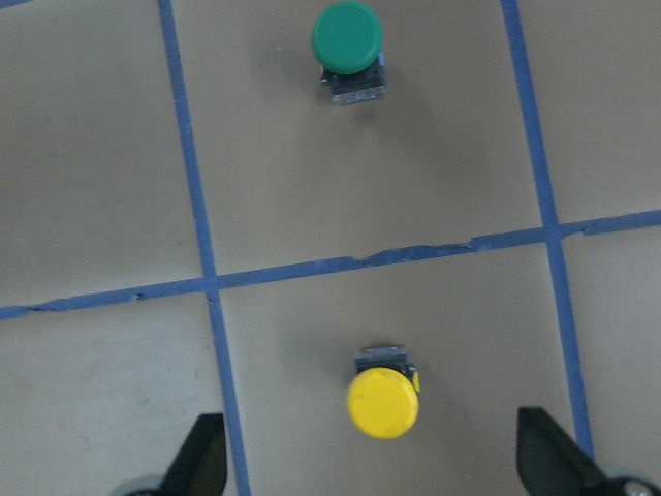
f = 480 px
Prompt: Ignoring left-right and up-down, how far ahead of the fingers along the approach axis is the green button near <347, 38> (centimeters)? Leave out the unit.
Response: 10.9

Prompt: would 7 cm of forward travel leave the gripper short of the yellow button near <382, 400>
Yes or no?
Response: yes

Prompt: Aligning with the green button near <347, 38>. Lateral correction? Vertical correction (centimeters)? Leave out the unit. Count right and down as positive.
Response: -0.4, -15.6

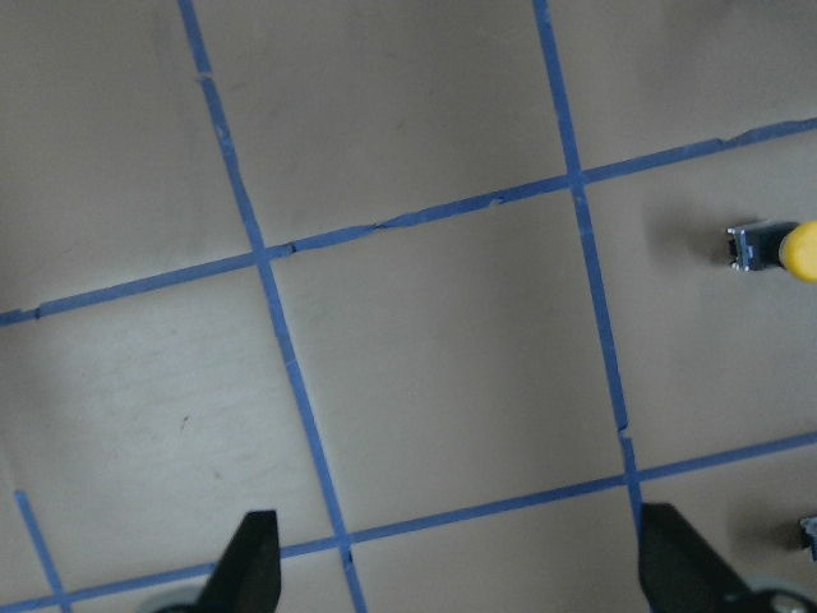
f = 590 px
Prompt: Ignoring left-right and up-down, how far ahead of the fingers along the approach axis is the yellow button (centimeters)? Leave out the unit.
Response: 20.8

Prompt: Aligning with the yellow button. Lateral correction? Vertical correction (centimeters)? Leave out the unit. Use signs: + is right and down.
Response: 22.2, -7.1

